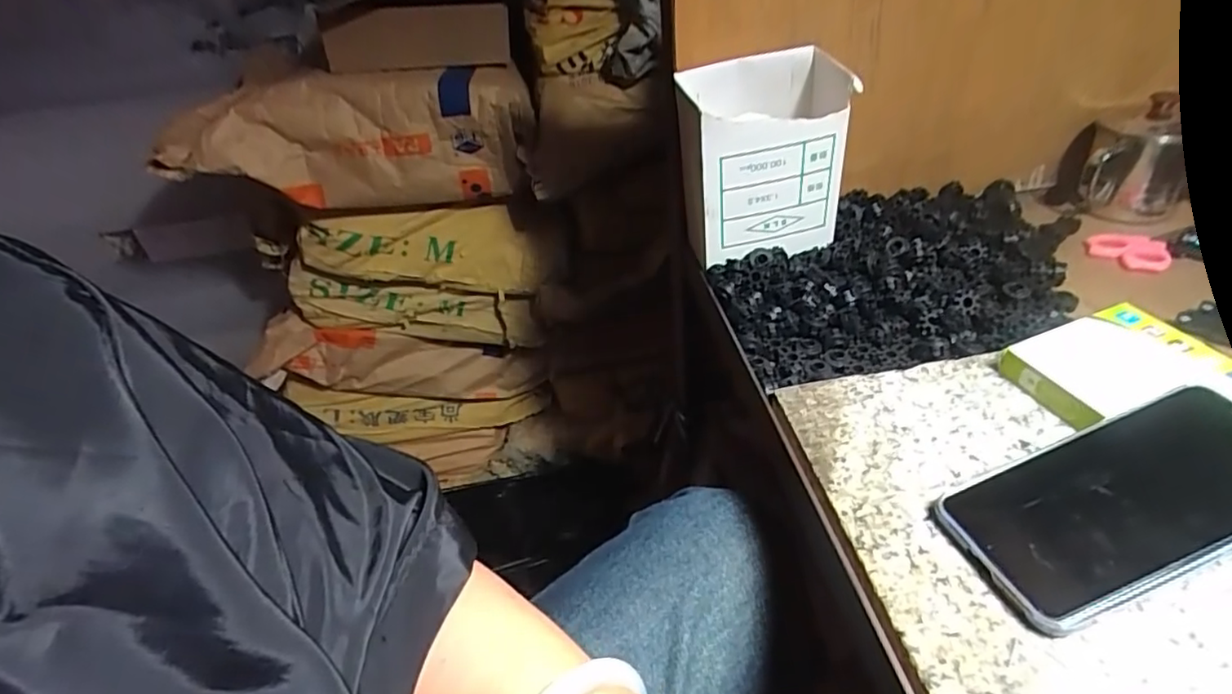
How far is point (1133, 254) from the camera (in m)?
0.512
